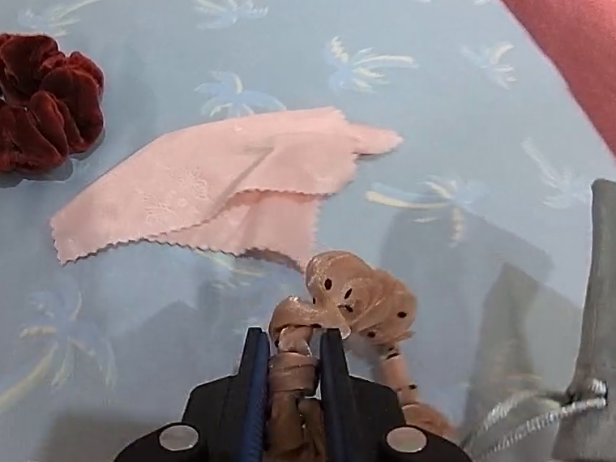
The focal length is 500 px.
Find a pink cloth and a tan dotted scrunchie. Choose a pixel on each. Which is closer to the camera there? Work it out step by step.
Pink cloth: at (223, 188), depth ≈ 18.7 cm
Tan dotted scrunchie: at (352, 307), depth ≈ 13.0 cm
Comparison: 13.0 < 18.7
Closer to the camera: tan dotted scrunchie
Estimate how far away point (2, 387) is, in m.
0.134
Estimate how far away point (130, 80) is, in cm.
21.4
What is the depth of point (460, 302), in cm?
18.6
